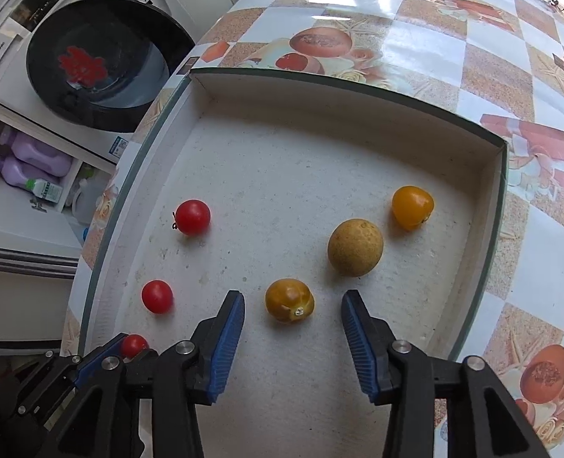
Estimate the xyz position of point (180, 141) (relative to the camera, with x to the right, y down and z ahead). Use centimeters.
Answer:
(-7.8, -6.8, 18.2)

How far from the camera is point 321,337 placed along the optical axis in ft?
0.419

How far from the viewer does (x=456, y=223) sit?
0.390 ft

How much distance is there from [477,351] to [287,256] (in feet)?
0.406

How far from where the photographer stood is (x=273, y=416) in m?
0.124

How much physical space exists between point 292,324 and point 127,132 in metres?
0.806

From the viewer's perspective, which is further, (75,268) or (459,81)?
(75,268)

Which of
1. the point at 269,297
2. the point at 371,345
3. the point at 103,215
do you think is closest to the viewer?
the point at 371,345

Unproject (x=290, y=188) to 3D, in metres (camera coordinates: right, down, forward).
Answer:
(0.005, -0.023, 0.150)

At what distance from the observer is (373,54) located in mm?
157

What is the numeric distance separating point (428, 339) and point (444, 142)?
105mm

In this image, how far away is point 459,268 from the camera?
0.112 metres

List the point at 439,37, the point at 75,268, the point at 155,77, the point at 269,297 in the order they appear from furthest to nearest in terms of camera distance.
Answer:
1. the point at 155,77
2. the point at 75,268
3. the point at 439,37
4. the point at 269,297

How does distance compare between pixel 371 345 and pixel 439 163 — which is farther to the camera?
pixel 439 163

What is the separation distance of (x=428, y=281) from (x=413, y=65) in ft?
0.496

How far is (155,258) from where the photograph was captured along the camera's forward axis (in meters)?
0.170

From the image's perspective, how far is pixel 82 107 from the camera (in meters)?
0.537

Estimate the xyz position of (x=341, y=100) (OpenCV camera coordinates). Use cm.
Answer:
(3.3, -7.2, 13.1)

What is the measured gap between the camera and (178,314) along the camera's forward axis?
0.509 ft

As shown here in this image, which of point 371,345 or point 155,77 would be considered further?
point 155,77

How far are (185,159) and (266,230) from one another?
8.9 cm

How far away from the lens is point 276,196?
15.1cm

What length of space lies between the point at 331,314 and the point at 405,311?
0.129 ft
